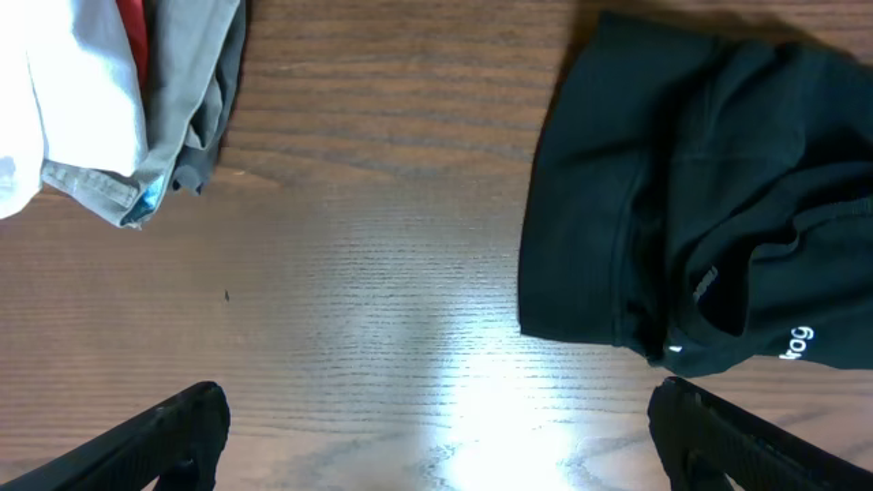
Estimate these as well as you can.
(1) For alignment with the red garment at column 138, row 49, what lateral step should the arm take?
(A) left by 140 mm
(B) right by 140 mm
Solution: A
(2) Question for the scene: gripper goes 300 mm ahead in its facing direction — is the black garment at column 699, row 236 still beyond it?
(A) No
(B) Yes
Solution: A
(3) With respect to the gripper, is the black garment at column 699, row 236 located on the left or on the right?
(A) right
(B) left
Solution: A
(4) Lateral offset, tool tip to the small white logo at column 801, row 333?
(A) left by 226 mm
(B) right by 226 mm
Solution: B
